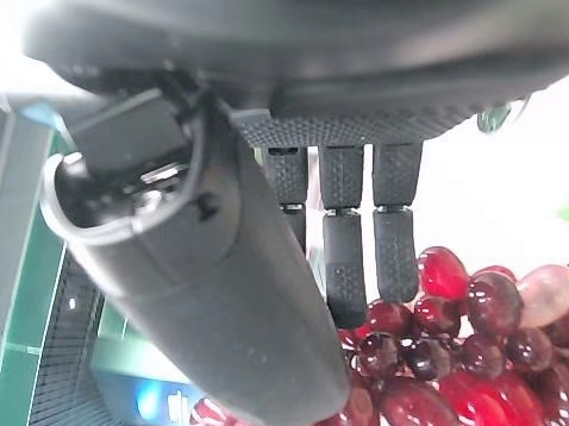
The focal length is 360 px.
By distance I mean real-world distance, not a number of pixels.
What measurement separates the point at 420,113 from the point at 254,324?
1.95 inches

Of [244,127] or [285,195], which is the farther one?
[285,195]

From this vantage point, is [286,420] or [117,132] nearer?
[117,132]

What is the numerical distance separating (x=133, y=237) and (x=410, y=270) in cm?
10.6

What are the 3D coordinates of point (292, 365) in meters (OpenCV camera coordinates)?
(0.002, 0.033, 0.075)

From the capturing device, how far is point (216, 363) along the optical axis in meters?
0.068

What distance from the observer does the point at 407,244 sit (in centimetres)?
13.1

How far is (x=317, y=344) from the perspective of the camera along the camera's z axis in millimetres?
78

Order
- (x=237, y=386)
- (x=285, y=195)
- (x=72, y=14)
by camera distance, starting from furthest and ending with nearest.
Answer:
(x=285, y=195) → (x=237, y=386) → (x=72, y=14)

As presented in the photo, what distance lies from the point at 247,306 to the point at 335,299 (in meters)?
0.070

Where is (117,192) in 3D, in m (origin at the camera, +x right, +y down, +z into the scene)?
(-0.026, -0.003, 0.057)

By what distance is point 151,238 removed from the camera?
49 millimetres

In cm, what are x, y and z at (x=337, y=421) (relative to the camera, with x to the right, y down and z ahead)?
(1.9, 7.5, 12.2)

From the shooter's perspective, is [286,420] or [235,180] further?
[286,420]

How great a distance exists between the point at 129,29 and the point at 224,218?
2.6cm

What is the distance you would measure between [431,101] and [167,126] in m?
0.042

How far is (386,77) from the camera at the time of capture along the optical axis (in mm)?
56

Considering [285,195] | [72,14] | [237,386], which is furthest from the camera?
[285,195]

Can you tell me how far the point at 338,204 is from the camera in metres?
0.133

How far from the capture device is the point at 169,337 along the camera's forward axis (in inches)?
2.46

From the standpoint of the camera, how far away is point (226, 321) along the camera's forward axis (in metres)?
0.063

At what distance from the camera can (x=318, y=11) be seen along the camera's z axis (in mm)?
47
